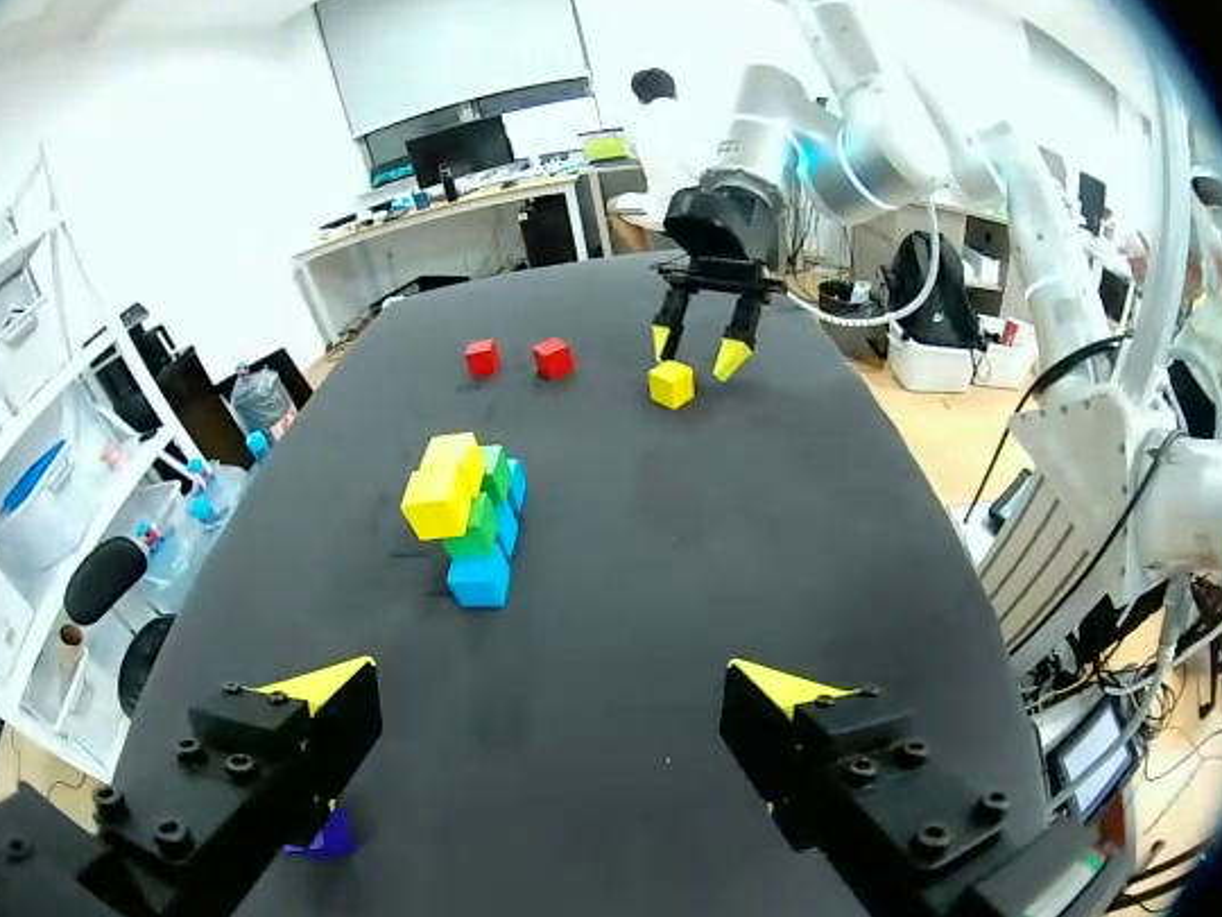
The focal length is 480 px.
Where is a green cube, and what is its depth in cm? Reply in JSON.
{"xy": [478, 540], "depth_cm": 29.1}
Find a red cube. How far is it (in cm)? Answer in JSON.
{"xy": [485, 358], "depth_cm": 52.5}
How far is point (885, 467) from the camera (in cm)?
31.8
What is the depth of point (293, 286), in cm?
245.4
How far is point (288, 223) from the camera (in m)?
2.289
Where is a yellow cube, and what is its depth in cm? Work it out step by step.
Location: (433, 503)
Edges: (436, 467), (436, 540)
Size in the image = 540 − 467 = 73 px
Actual size ≈ 4.3 cm
Distance = focal length × actual size ÷ size in the image = 480 × 4.3 ÷ 73 = 28.3 cm
